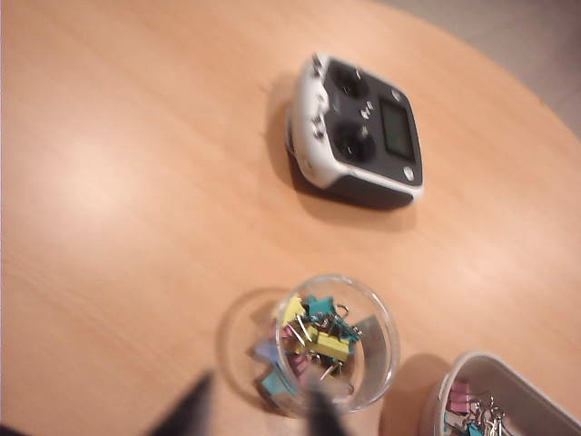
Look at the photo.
Query: Approach-axis distance from fingertips to the grey-and-black remote controller at pixel (359, 133), please.
A) 0.23 meters B) 0.09 meters C) 0.14 meters D) 0.36 meters
Result: D
Query: Which way to the clips at pixel (312, 336) from the tool tip, left or right?
A) left B) right
Result: B
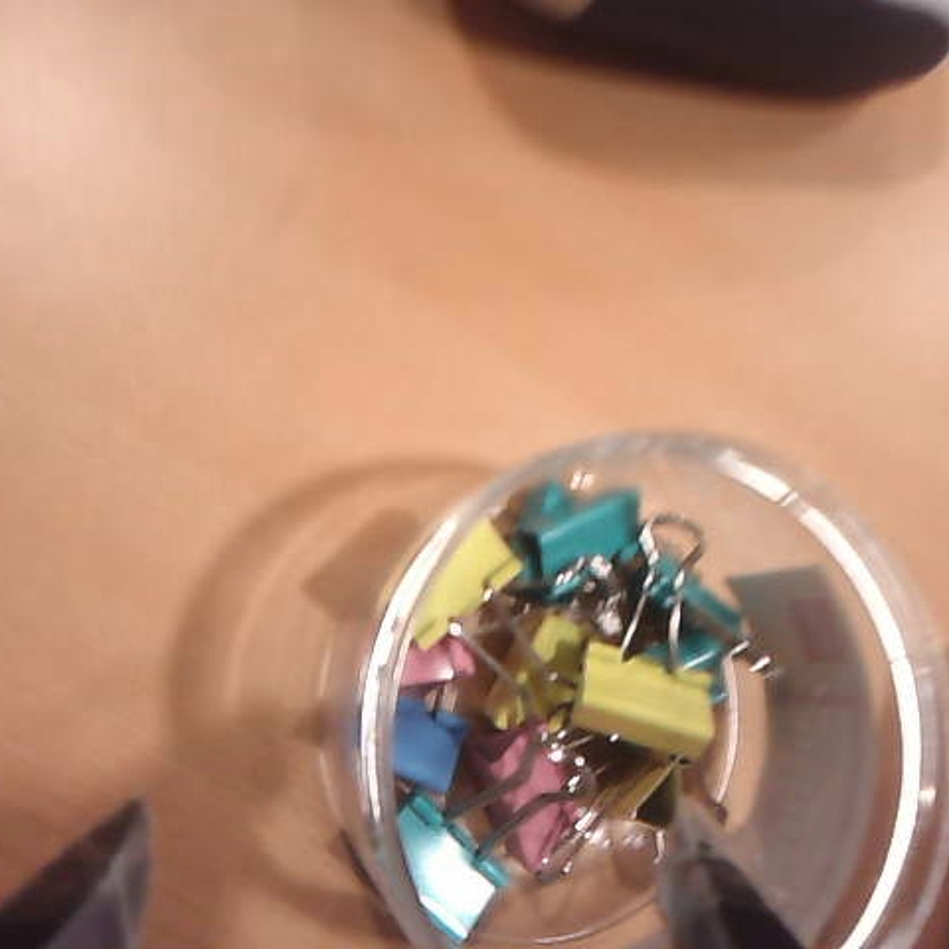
Query: Approach-axis distance from fingertips to the clips, please.
A) 0.06 meters B) 0.15 meters C) 0.10 meters
Result: A
Query: Which way to the clips from the tool tip, left or right?
A) left B) right
Result: B
